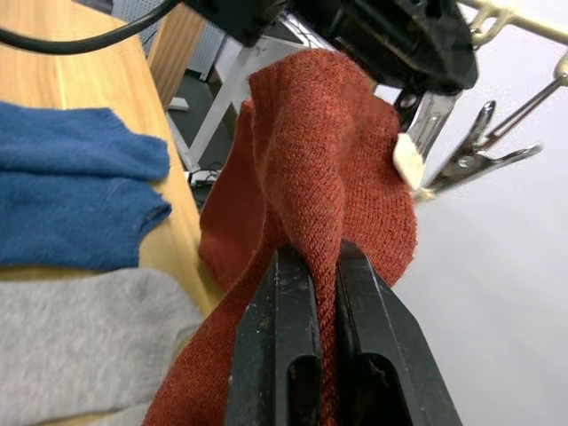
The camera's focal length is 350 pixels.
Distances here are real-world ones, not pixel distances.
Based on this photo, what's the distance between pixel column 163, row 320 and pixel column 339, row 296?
roughly 213 mm
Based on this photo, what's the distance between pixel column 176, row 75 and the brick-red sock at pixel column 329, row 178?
roughly 476 mm
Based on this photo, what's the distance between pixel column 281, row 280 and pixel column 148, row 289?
roughly 217 mm
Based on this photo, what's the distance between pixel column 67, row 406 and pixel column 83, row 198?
roughly 155 mm
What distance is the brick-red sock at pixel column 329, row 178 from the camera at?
85 mm.
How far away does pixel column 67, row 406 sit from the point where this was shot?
It's roughly 194 mm from the lens.
